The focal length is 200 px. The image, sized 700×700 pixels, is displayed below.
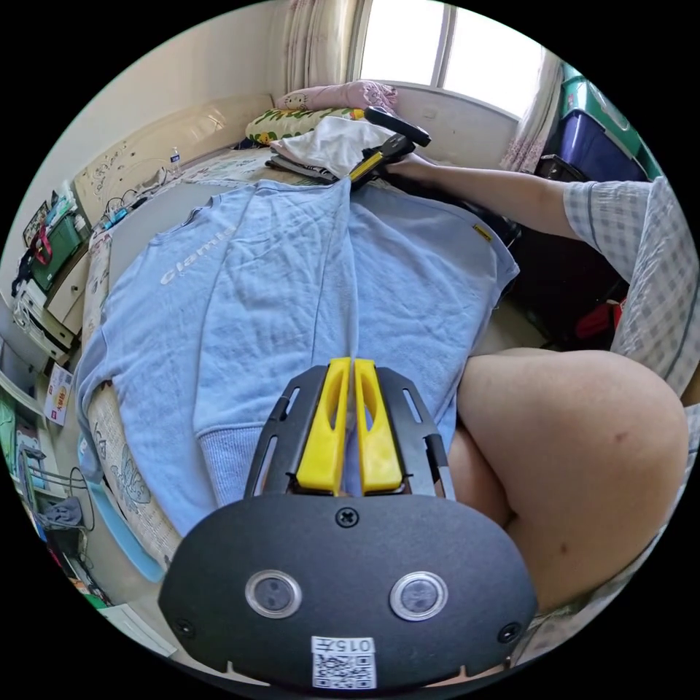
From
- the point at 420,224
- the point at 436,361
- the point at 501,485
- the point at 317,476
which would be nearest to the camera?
the point at 317,476

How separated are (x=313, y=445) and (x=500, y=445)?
13.9cm

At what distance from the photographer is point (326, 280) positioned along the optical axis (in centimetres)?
24.3

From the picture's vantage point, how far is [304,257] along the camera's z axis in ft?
0.855

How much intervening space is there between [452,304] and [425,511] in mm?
245

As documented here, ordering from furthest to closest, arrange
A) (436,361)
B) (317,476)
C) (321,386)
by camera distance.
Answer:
(436,361), (321,386), (317,476)

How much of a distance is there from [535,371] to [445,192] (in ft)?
1.255

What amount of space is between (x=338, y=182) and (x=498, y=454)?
0.530 meters

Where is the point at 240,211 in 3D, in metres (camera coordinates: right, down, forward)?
(-0.246, -0.314, 0.334)

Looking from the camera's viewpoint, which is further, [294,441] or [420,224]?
[420,224]

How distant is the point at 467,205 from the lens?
30.3 centimetres

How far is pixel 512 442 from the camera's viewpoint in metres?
0.111

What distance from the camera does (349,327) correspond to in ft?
0.689

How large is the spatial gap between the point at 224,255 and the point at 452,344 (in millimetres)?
352

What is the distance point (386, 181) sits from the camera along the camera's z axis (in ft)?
1.075

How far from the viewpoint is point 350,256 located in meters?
0.267

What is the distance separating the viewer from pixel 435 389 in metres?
0.185

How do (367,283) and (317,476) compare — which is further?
(367,283)

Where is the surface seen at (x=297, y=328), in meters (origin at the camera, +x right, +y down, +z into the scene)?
(-0.060, -0.031, 0.209)

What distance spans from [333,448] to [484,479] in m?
0.147

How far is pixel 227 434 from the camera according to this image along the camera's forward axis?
0.151m

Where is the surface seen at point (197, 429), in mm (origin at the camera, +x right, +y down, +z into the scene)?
(-147, 68, 151)

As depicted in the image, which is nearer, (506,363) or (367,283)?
(506,363)
